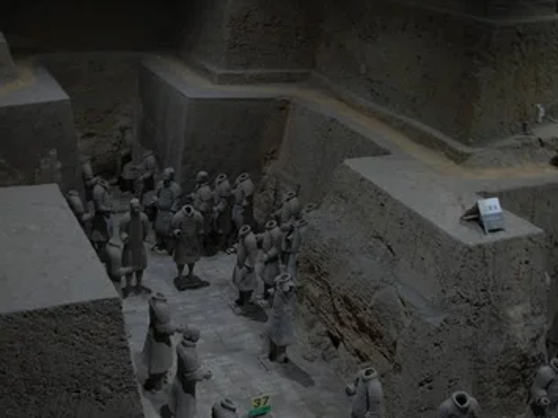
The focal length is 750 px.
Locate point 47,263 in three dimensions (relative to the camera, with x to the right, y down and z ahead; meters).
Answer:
(-1.50, 0.35, 4.79)

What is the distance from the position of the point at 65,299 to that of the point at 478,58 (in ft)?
16.0

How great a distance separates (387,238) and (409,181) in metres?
0.64

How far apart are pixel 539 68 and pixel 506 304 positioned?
2.89m

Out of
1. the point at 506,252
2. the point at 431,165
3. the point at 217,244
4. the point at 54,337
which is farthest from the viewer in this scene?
the point at 217,244

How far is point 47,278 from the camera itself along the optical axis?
15.1ft

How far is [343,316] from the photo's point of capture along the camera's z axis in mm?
6978

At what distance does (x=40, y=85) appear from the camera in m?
9.00

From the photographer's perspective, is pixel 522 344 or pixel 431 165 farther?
pixel 431 165

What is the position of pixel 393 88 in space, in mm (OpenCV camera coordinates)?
(1291, -1362, 8582)

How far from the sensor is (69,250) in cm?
499

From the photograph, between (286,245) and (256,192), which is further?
(256,192)

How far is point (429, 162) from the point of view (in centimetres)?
758

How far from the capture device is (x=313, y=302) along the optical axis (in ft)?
24.4

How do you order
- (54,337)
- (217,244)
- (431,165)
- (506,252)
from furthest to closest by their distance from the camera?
(217,244) > (431,165) > (506,252) > (54,337)

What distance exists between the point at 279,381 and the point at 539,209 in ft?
9.61

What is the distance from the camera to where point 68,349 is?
174 inches

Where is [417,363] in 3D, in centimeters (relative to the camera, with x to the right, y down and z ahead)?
(108, 121, 605)

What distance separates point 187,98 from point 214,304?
2731 millimetres

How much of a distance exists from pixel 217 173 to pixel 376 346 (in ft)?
12.5

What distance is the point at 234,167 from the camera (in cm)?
961

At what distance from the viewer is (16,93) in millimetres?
8529

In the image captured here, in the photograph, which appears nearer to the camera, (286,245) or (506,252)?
(506,252)
